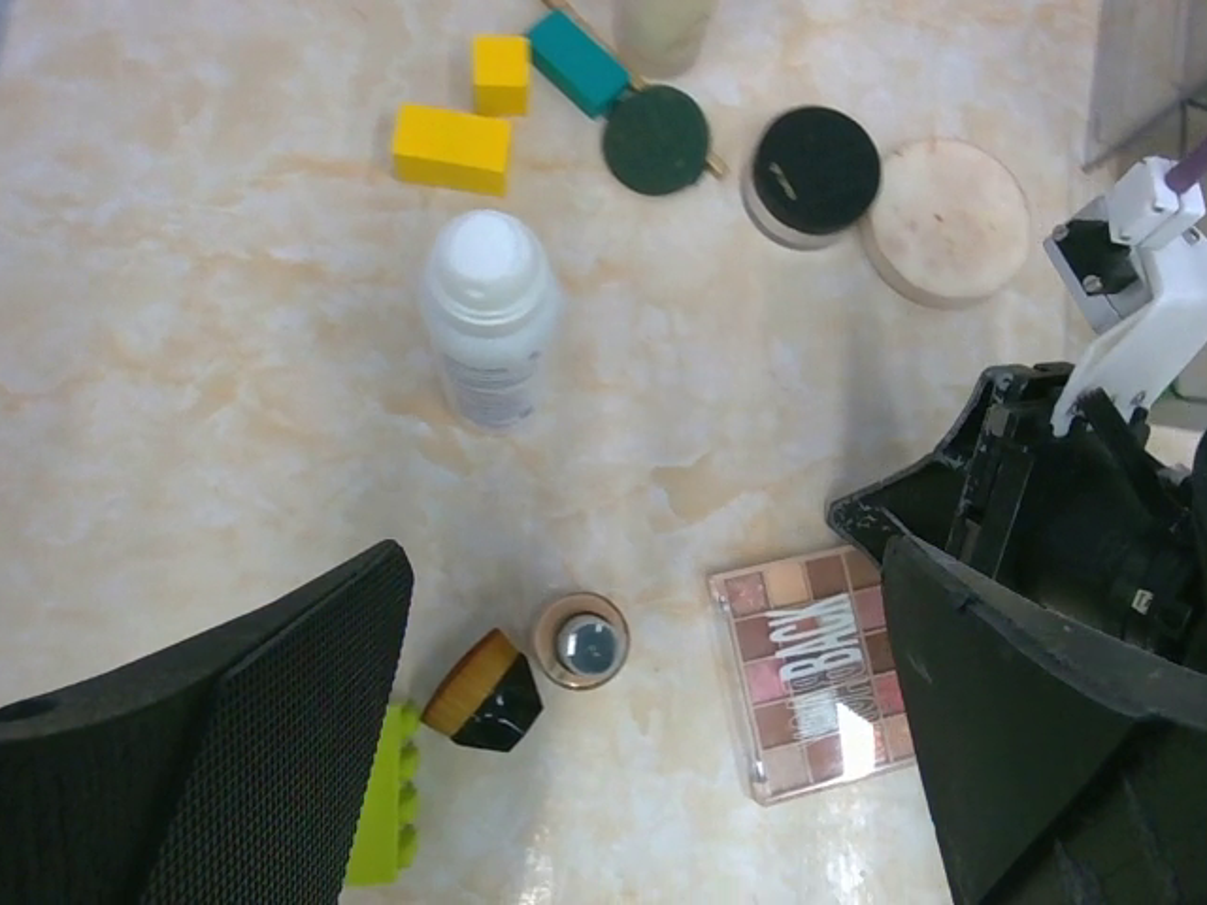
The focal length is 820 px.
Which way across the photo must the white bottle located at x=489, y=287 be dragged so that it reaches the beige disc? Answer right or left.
right
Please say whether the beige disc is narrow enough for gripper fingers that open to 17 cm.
Yes
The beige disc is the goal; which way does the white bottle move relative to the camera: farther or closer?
farther
